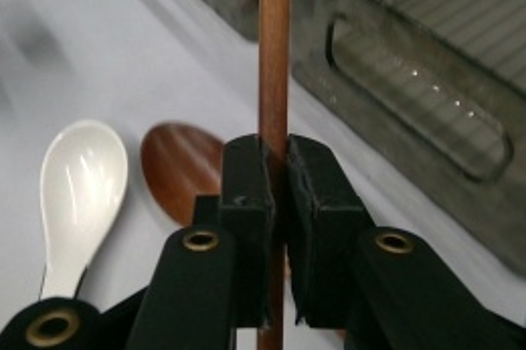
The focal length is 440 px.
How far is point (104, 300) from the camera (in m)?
0.181
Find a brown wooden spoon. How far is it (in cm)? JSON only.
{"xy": [179, 162], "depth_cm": 19.5}
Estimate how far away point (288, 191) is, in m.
0.092
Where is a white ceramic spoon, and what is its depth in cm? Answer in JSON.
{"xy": [79, 189], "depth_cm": 19.6}
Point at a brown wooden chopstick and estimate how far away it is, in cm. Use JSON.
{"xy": [272, 47], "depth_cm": 9.4}
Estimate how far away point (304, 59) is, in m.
0.216
